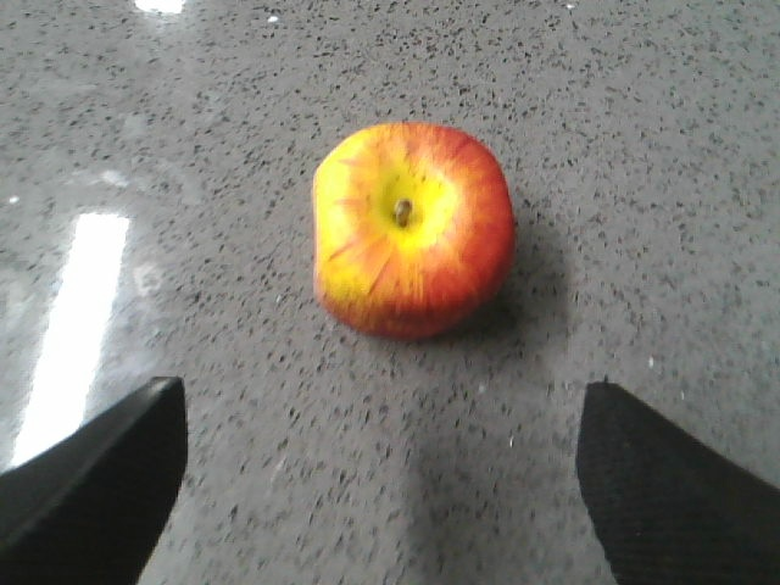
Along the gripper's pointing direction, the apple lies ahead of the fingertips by 3 inches.
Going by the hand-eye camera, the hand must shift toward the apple up.
